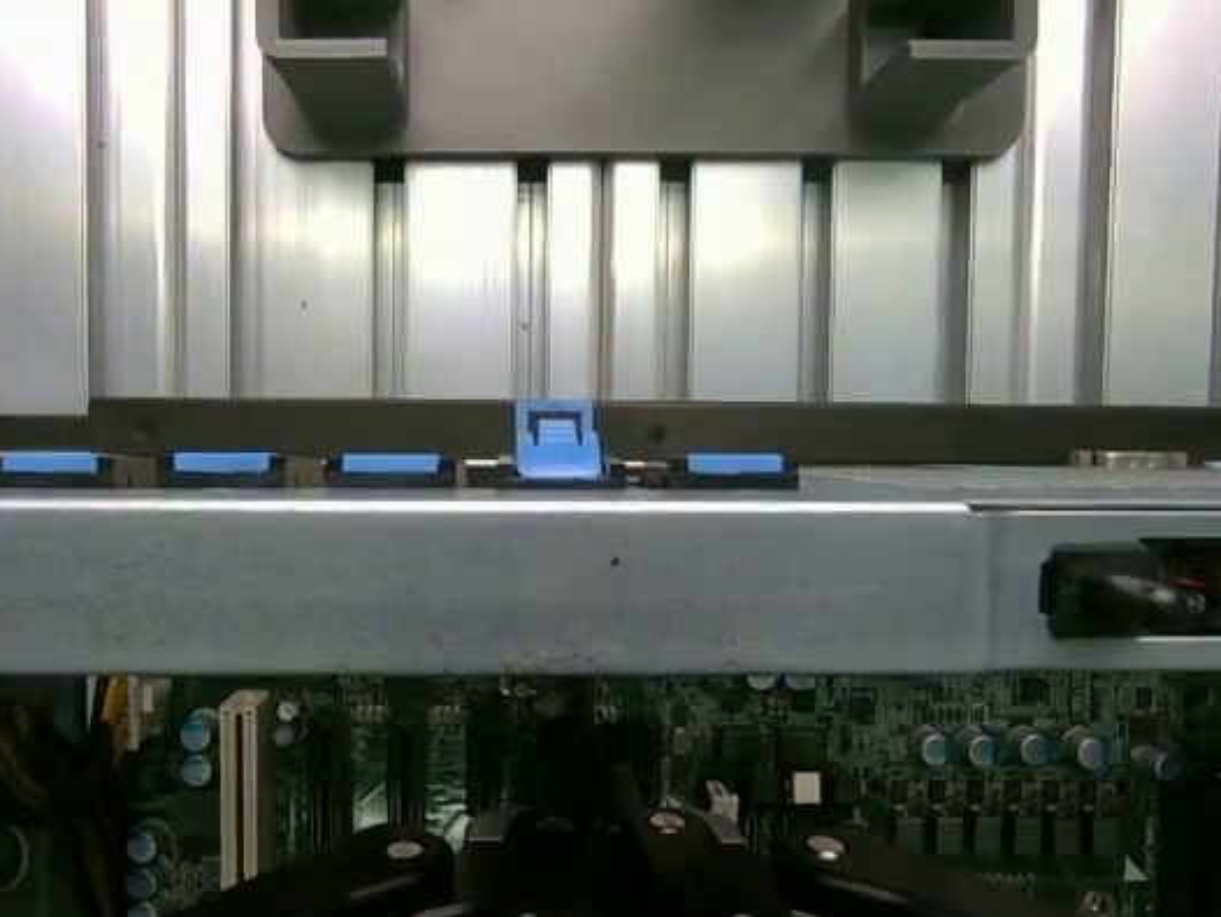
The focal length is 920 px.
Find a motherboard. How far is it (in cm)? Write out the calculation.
Location: (1013, 776)
Edge pixels: (131, 793), (1155, 805)
Size in pixels = sqrt((1155 - 131)^2 + (805 - 793)^2) = 1024 px
True size: about 27.1 cm
Depth = focal length * true size / size in pixels = 920 * 27.1 / 1024 = 24.3 cm
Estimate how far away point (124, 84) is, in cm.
25.1
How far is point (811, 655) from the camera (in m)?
0.088
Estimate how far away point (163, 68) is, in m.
0.251
